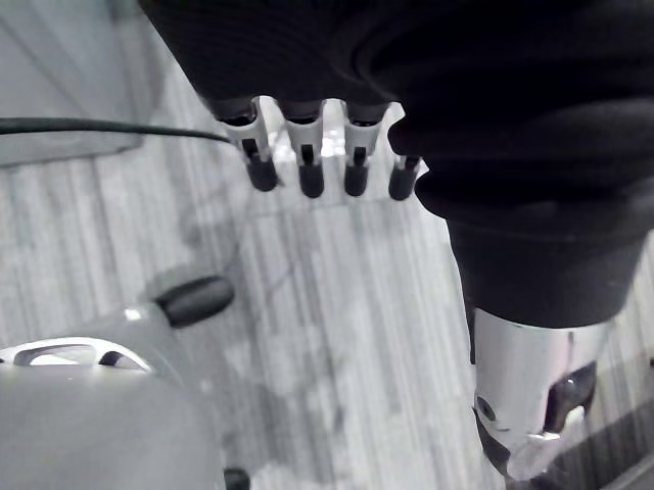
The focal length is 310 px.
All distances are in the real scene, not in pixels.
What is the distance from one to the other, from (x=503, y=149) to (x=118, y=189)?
64.6cm

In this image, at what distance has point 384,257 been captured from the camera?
64.5cm

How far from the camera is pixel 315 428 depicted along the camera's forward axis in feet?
1.97

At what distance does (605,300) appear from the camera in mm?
66

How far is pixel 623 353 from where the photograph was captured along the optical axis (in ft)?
2.70

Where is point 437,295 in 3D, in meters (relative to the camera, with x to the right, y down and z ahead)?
(0.222, 0.090, 0.676)

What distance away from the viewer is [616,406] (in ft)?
2.70

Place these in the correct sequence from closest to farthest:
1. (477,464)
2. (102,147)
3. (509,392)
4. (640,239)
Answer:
(640,239), (509,392), (102,147), (477,464)

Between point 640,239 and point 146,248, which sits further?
point 146,248

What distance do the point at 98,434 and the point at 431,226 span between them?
0.63 m

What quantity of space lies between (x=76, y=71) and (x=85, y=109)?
5.2cm

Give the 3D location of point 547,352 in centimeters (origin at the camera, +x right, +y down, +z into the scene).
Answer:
(5.1, 2.4, 7.5)

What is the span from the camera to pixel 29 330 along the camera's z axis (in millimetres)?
512

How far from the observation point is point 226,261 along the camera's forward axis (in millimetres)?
583

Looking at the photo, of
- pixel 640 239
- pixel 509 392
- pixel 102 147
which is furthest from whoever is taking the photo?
pixel 102 147

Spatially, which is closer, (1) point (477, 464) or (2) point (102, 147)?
(2) point (102, 147)

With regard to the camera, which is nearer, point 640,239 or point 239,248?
point 640,239

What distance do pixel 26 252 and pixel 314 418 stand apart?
0.58 meters

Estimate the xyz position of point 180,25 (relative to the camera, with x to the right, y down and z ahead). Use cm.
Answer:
(-3.3, -4.9, 6.6)

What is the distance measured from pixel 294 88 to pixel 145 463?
18.1cm

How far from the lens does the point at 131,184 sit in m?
0.55

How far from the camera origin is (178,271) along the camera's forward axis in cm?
56.2

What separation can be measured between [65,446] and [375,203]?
1.875ft
